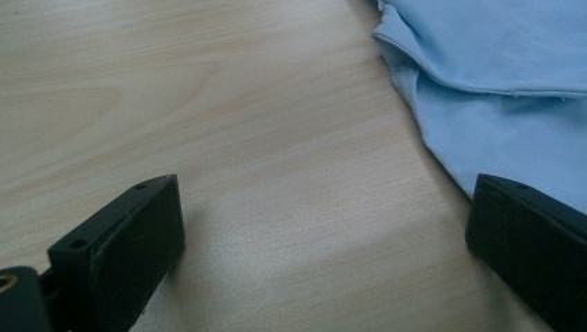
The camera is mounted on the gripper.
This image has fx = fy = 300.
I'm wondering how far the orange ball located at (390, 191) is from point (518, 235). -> I'd need a view that shows the orange ball, and this one doesn't.
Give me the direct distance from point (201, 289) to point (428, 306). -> The direct distance between point (201, 289) and point (428, 306) works out to 69 mm.
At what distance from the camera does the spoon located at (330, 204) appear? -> I can't see the spoon here.
